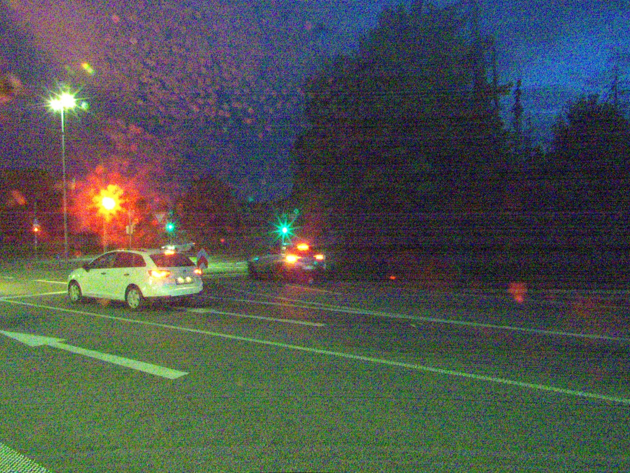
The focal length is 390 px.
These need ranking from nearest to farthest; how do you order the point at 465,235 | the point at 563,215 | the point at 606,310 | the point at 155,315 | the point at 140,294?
the point at 155,315 < the point at 140,294 < the point at 606,310 < the point at 563,215 < the point at 465,235

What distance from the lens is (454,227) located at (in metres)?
18.1

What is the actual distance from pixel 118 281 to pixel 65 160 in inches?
794

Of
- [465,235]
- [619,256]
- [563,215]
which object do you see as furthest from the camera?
[465,235]

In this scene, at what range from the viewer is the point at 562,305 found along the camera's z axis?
34.8ft

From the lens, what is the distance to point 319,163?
23822 millimetres

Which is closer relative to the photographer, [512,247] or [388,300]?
[388,300]

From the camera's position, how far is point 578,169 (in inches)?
714

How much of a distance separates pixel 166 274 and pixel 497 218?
544 inches

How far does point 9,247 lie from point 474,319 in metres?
46.2

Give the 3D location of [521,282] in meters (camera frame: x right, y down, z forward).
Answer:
(7.98, 1.69, 15.30)

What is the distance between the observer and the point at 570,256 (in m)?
16.8

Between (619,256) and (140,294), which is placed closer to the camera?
(140,294)

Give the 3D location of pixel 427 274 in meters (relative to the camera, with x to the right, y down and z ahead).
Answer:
(5.20, 1.72, 18.18)

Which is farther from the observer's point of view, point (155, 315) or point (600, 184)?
point (600, 184)

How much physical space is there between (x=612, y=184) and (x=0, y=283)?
2461 centimetres

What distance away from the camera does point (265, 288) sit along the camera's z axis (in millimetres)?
13959

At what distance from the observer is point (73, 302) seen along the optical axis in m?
9.97

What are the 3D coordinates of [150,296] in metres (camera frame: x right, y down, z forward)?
(-3.75, 1.31, 8.64)

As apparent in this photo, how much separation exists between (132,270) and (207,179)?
200 ft

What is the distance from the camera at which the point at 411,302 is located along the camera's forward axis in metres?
10.7

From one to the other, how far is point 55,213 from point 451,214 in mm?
52595

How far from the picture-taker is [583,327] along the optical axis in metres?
7.76
